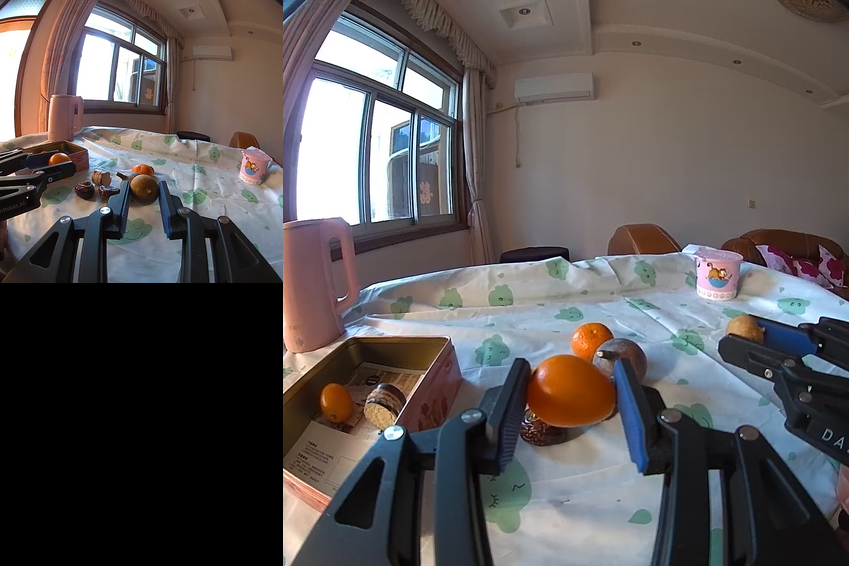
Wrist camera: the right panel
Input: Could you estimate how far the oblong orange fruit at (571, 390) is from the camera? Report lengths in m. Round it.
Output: Approximately 0.10 m.
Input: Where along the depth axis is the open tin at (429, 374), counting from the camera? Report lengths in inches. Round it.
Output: Approximately 7 in.
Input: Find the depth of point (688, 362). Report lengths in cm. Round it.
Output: Approximately 25 cm.
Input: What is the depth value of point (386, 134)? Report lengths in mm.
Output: Approximately 1288 mm.
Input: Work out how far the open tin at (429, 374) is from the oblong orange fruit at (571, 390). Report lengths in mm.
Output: Approximately 139 mm.
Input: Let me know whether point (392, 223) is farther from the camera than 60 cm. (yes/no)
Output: Yes.
